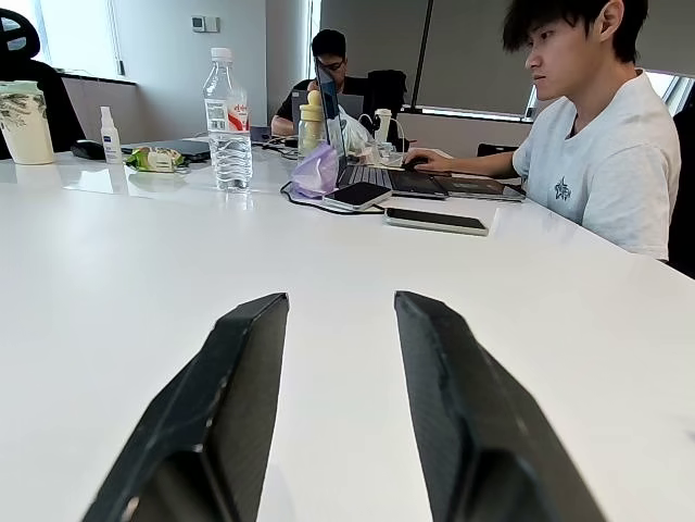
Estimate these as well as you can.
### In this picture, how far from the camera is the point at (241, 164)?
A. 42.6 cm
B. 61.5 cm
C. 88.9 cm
B.

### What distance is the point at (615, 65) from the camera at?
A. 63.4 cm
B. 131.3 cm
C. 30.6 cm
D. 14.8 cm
A.

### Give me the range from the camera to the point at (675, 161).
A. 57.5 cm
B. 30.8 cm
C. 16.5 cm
A.

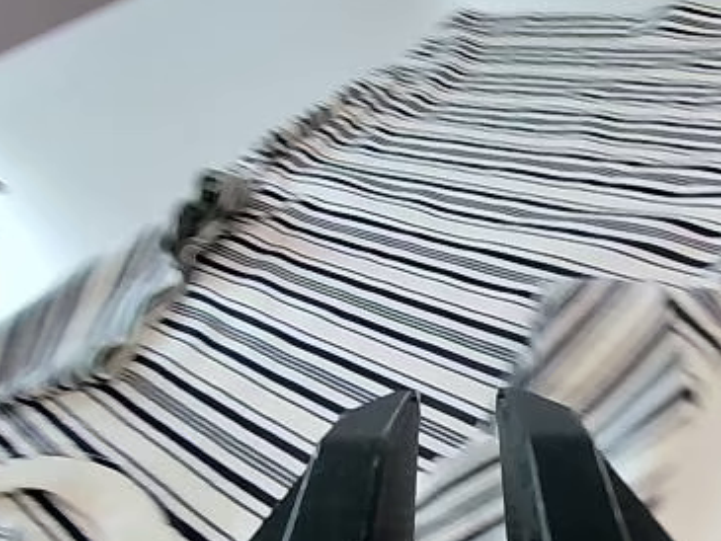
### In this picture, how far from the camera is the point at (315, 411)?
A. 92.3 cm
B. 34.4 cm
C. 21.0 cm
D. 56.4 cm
C.

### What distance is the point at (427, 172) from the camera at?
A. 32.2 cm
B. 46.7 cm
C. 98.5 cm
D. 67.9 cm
A.

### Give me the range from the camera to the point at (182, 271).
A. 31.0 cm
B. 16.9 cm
A.

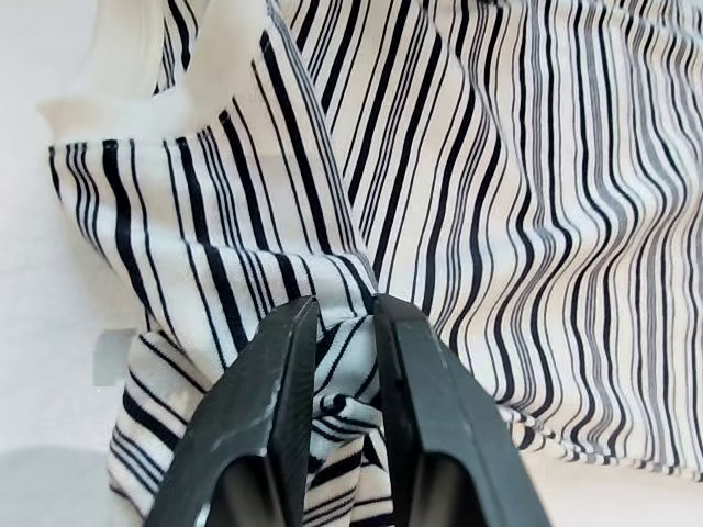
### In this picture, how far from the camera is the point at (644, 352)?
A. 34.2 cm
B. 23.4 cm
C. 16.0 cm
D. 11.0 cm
C.

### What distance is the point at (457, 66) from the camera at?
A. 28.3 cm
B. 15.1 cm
B.

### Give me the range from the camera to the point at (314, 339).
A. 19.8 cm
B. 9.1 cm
B.

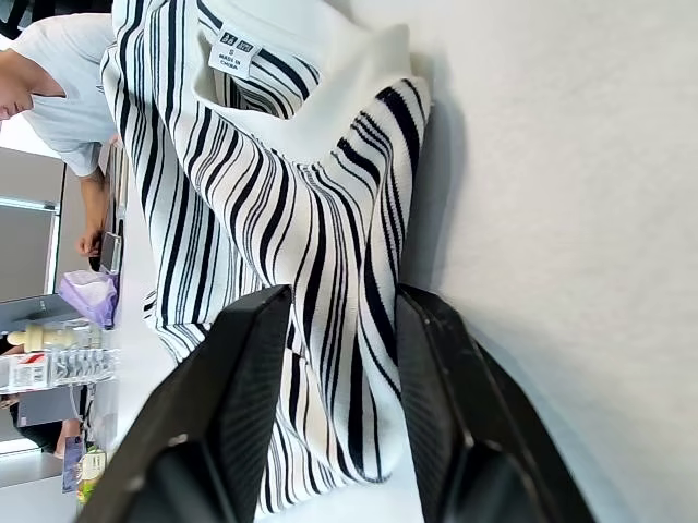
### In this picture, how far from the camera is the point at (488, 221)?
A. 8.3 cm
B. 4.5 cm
A.

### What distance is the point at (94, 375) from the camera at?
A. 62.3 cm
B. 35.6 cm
A.

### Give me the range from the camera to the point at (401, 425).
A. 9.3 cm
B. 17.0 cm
A.

